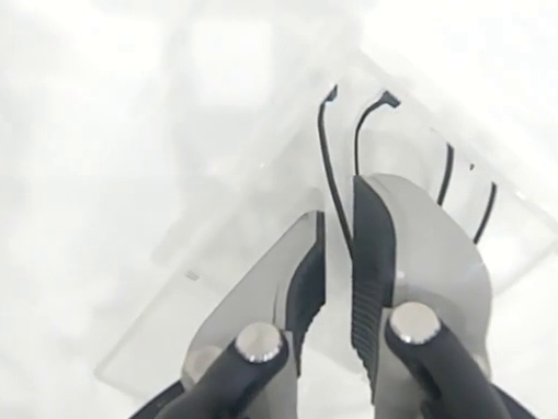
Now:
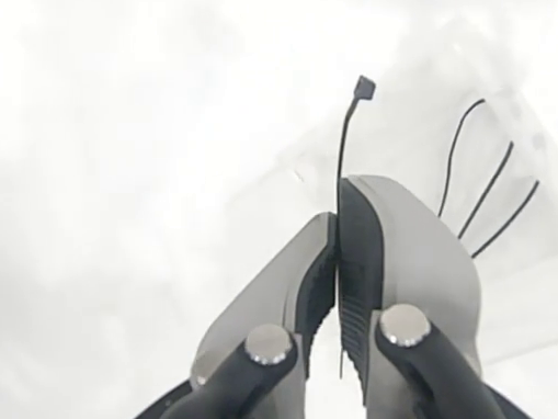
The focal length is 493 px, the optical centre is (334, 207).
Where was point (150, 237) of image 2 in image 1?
out of view
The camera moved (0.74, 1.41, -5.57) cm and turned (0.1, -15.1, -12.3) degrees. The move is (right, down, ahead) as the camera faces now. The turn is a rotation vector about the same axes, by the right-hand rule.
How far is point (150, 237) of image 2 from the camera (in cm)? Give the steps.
Same point in image 1: out of view, so can't triangulate
Estimated depth ≈ 24.2 cm
